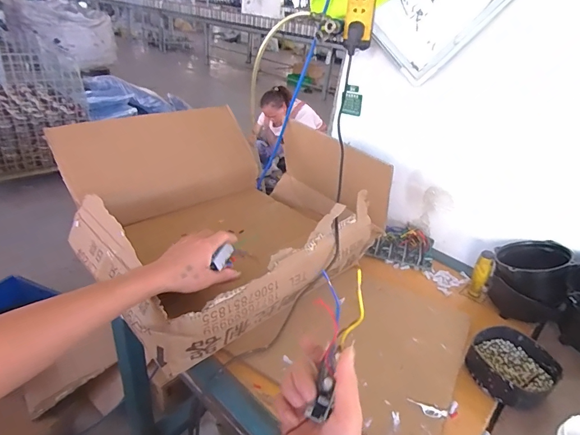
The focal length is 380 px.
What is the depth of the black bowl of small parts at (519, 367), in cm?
60.8
